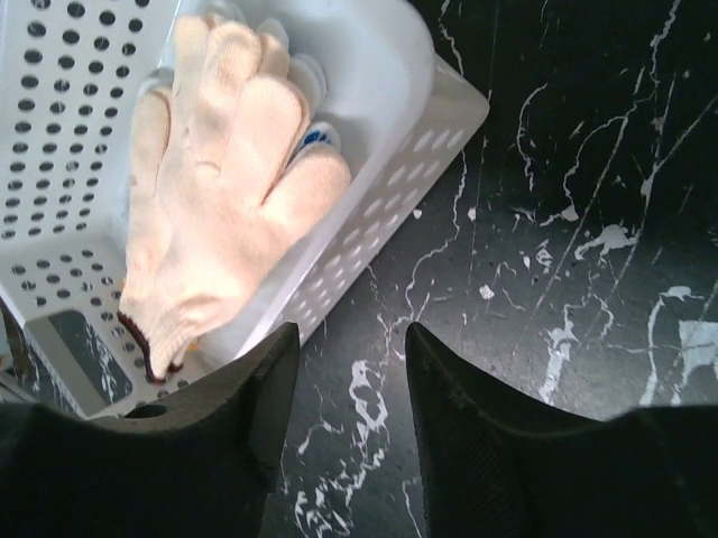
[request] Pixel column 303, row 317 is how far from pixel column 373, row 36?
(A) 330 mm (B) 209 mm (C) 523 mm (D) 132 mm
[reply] D
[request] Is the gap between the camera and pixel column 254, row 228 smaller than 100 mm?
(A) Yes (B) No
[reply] B
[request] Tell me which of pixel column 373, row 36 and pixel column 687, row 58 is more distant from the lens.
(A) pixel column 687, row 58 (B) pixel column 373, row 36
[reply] B
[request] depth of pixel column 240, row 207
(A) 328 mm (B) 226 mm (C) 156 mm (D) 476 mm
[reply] B
